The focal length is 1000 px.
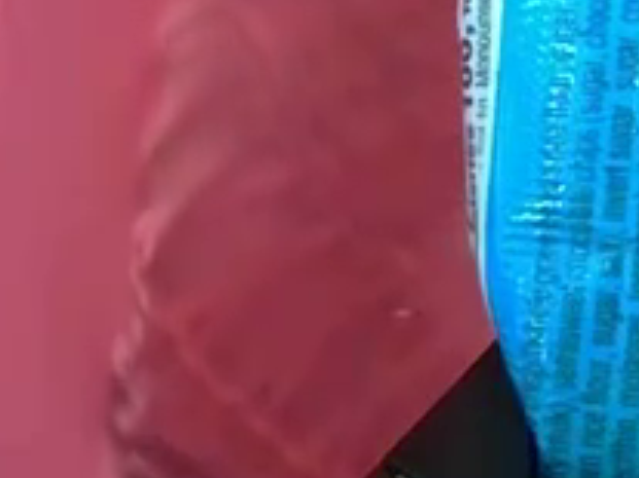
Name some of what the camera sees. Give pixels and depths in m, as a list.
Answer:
- blue bar (615, 106): 0.077 m

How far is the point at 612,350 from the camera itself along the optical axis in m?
0.078

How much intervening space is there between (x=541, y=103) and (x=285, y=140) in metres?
0.114

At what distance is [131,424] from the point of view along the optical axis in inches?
7.56

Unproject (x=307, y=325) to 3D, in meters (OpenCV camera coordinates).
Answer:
(-0.001, 0.016, 0.190)

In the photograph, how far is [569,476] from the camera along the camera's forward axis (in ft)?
0.261

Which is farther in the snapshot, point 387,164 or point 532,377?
point 387,164

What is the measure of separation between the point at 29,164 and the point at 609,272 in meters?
0.087

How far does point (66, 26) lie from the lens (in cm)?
14.5

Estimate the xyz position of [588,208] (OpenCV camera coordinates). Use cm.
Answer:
(2.2, -0.2, 7.8)

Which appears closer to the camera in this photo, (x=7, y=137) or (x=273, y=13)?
(x=7, y=137)

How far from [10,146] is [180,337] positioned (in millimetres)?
68

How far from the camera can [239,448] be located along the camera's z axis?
0.191 meters

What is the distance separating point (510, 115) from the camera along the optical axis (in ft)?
0.262

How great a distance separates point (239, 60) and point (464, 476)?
0.130m

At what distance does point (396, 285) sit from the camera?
18.9 centimetres

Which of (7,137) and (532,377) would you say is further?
(7,137)

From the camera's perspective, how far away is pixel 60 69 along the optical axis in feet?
0.475
